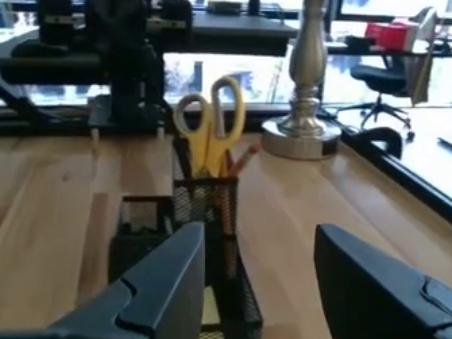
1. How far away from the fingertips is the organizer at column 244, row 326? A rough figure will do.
about 0.18 meters
